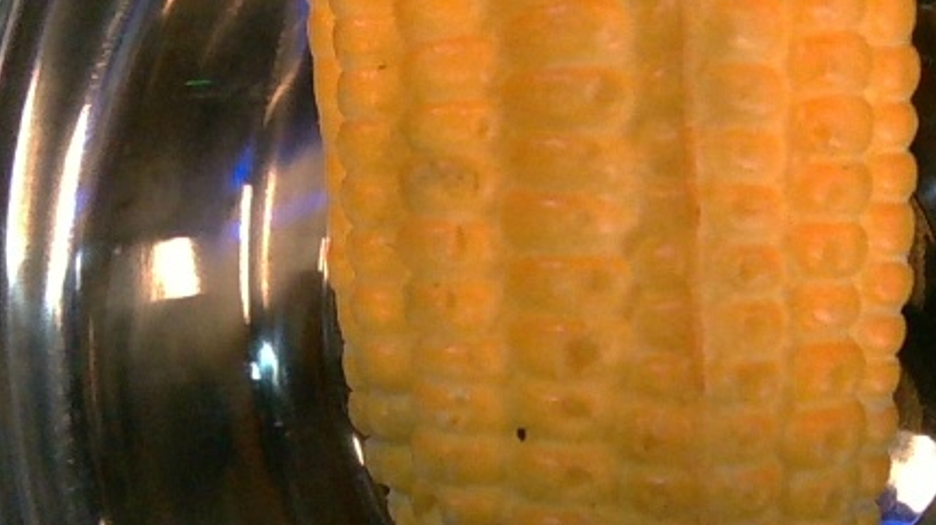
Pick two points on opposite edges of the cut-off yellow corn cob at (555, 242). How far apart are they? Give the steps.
True span ≈ 4.4 cm
Opposite edges: (329, 242), (908, 242)
Span in the image = 908 − 329 = 579 px
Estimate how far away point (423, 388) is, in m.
0.06
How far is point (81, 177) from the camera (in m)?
0.17
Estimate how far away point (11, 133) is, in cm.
15.6
